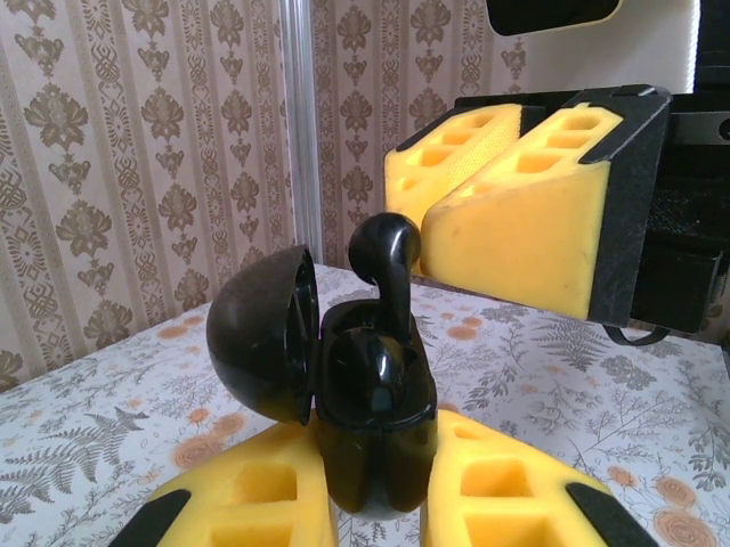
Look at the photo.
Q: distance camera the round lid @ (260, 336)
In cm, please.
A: I'd estimate 6.5 cm.
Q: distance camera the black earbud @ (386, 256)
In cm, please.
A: I'd estimate 8.1 cm.
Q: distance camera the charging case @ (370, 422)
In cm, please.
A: I'd estimate 6.5 cm.
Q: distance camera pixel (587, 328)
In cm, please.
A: I'd estimate 62.5 cm.
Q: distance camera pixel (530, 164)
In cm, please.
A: I'd estimate 10.0 cm.
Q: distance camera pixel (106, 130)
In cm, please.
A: I'd estimate 56.5 cm.
